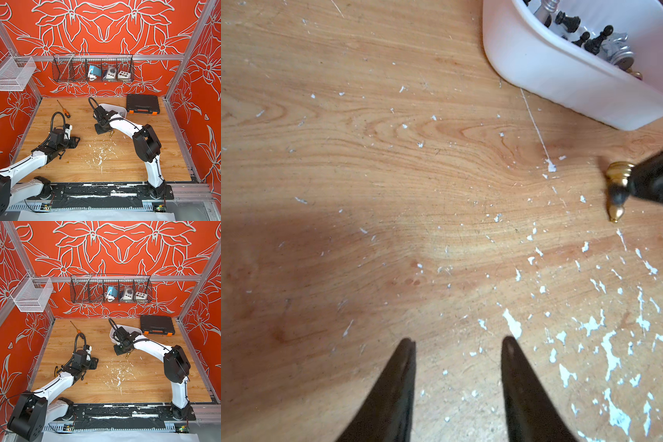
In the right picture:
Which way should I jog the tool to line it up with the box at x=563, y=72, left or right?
Right

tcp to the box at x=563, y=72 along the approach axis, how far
0.195 metres

